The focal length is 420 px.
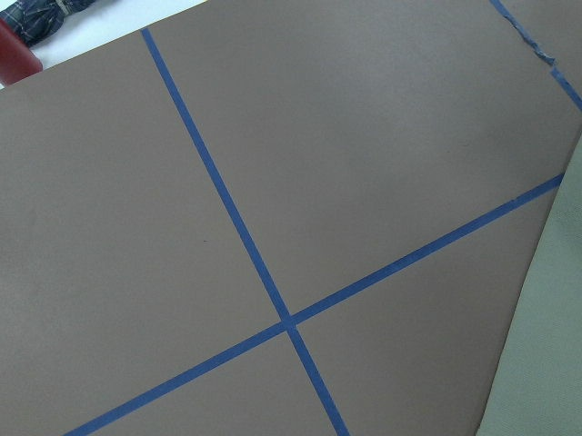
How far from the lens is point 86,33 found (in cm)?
64.0

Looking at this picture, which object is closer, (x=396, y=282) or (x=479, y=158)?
(x=396, y=282)

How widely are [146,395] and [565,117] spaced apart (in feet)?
1.722

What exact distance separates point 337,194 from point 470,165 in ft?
0.481

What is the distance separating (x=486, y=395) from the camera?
38.6 centimetres

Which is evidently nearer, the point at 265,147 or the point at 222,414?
the point at 222,414

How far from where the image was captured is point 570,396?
0.382 m

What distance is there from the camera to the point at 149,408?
1.286ft

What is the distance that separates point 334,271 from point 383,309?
0.197 ft

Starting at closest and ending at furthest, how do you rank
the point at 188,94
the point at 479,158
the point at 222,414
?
the point at 222,414, the point at 479,158, the point at 188,94

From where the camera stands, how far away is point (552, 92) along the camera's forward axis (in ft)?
1.567

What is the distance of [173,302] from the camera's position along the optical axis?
1.380 feet

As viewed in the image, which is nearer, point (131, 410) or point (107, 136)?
point (131, 410)

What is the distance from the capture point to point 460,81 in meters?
0.486

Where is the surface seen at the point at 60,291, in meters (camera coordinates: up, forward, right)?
(-0.072, 0.428, -0.234)

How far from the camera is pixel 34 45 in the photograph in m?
0.639

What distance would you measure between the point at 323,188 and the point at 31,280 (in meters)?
0.316

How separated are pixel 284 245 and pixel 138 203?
16.3 centimetres

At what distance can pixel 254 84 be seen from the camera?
1.623 feet

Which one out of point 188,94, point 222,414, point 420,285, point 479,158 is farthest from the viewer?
point 188,94

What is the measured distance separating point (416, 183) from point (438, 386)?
0.662ft

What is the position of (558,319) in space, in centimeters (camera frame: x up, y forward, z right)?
(-9.5, 40.3, 25.5)

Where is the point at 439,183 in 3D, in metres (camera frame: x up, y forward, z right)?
(0.040, 0.449, 0.157)
